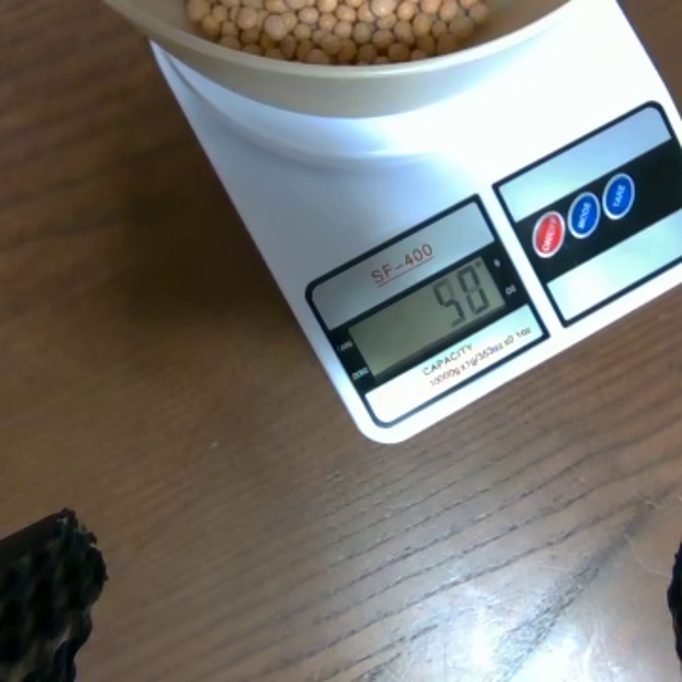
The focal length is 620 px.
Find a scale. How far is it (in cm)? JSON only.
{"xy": [472, 224], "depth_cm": 21.3}
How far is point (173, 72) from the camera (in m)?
0.21
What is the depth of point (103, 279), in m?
0.21
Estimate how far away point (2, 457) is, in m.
0.21
